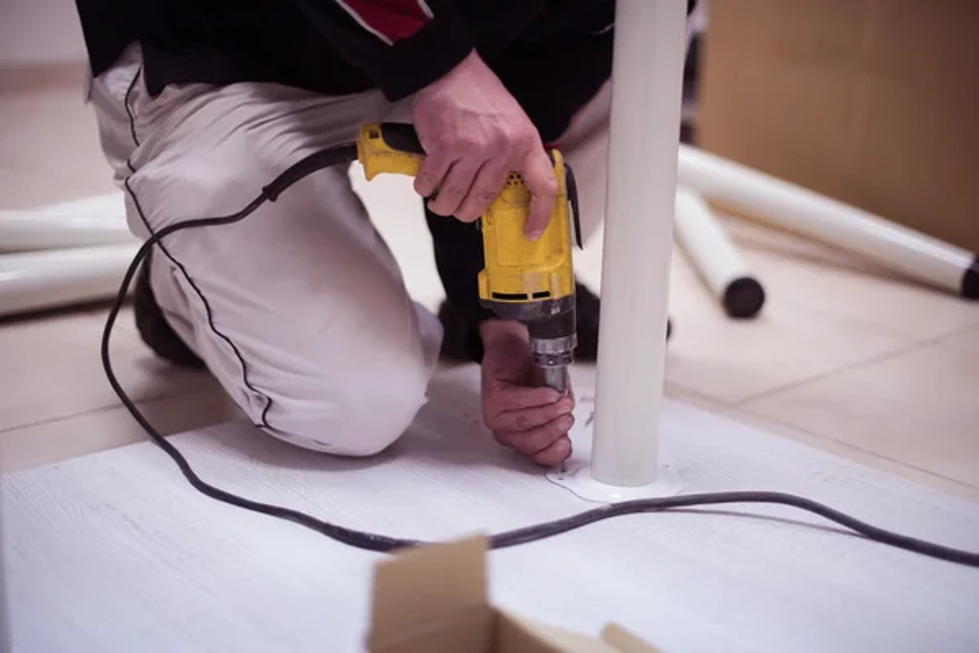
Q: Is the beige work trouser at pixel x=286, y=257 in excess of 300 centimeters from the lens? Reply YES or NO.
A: NO.
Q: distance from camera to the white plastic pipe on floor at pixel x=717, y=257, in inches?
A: 90.3
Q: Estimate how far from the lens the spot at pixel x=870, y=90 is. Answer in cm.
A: 247.1
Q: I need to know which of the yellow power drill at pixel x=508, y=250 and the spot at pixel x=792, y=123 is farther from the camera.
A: spot at pixel x=792, y=123
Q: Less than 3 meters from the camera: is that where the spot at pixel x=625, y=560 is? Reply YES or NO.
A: YES.
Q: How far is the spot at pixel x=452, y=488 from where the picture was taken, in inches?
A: 64.6
